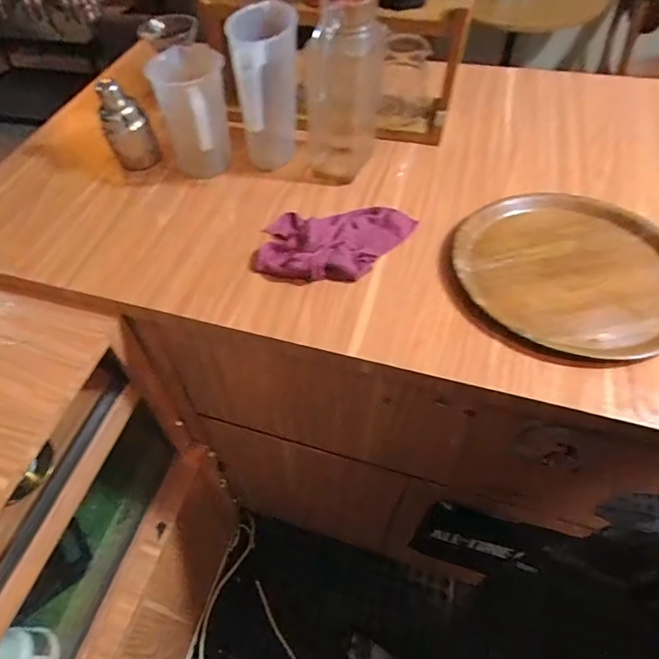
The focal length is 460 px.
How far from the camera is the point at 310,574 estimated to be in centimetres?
130.6

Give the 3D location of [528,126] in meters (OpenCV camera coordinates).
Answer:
(0.393, -0.408, 0.989)

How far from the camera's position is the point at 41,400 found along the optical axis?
56.4 cm

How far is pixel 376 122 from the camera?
0.839 meters

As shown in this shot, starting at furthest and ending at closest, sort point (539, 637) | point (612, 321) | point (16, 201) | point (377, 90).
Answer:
point (539, 637) → point (377, 90) → point (16, 201) → point (612, 321)

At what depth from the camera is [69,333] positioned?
0.618 metres

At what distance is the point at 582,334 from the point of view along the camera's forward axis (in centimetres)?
60.2

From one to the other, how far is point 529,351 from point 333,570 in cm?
101.3

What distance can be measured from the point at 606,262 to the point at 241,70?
56.7 centimetres

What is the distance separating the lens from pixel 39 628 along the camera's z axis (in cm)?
75.0

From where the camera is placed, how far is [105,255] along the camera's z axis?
0.678m

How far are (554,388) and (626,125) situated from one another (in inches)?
27.14

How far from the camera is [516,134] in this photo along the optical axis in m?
0.999

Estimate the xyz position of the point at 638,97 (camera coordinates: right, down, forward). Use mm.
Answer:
(561, -427, 926)

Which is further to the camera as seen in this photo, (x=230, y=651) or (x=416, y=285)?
(x=230, y=651)

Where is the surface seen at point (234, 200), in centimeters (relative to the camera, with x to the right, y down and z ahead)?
(-15.6, -20.9, 74.0)

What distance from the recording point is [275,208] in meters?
0.762

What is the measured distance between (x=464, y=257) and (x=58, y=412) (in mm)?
578

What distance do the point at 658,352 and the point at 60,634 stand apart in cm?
100.9

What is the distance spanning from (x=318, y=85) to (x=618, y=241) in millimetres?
486

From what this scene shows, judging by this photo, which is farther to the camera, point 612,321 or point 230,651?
point 230,651

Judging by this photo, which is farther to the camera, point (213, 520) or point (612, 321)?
point (213, 520)

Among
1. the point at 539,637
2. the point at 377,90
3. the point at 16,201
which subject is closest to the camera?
the point at 16,201
